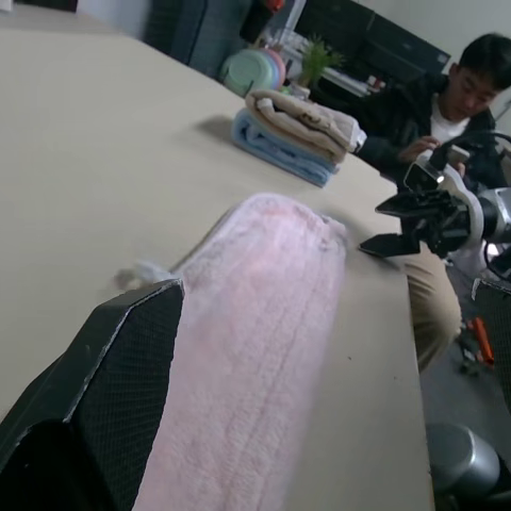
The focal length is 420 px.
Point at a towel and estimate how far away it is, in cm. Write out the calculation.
Position in the image: (252, 137)
Edge pixels: (234, 122), (327, 180)
Size in pixels = sqrt((327 - 234)^2 + (180 - 122)^2) = 110 px
Actual size: about 15.1 cm
Depth = focal length * actual size / size in pixels = 420 * 15.1 / 110 = 57.7 cm
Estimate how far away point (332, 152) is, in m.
0.58
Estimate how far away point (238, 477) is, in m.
0.19
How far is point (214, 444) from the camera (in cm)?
18.9
